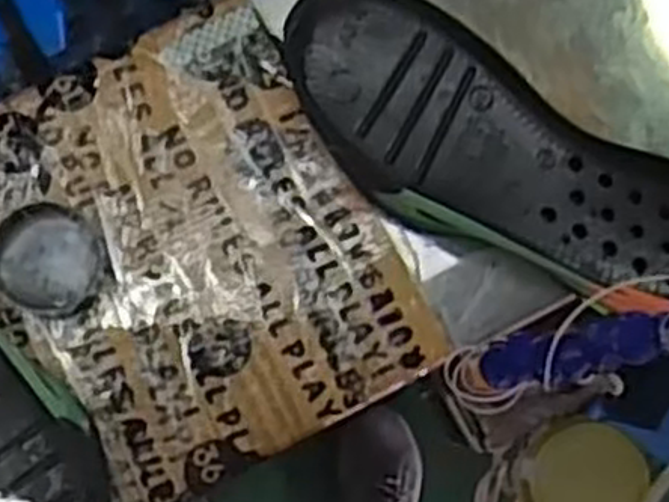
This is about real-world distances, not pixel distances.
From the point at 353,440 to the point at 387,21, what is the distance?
766 millimetres

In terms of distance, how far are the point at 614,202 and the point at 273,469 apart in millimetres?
795

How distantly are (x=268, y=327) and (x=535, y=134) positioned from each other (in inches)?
7.24

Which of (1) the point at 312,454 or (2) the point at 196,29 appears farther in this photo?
(1) the point at 312,454

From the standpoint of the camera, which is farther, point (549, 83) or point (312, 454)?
point (312, 454)

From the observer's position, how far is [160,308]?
0.600 m

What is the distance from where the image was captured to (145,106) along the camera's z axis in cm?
61.0

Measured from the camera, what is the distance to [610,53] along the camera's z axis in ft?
2.095

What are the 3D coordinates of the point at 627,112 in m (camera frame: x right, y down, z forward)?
(0.170, -0.080, 0.634)

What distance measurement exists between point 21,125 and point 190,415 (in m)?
0.184

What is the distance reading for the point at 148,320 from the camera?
1.964 feet

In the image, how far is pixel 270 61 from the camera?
0.619m

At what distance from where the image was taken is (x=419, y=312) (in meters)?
0.611

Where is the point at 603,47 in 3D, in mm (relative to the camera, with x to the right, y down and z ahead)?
(157, -118, 638)

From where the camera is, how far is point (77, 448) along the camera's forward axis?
572 millimetres

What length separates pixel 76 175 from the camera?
23.74 inches

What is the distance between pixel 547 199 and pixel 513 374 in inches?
3.99

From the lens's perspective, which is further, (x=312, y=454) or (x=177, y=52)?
(x=312, y=454)

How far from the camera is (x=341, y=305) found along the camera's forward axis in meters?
0.607

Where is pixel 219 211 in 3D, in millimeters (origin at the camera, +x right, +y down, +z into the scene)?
(-65, -22, 609)

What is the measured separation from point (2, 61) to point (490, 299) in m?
0.314
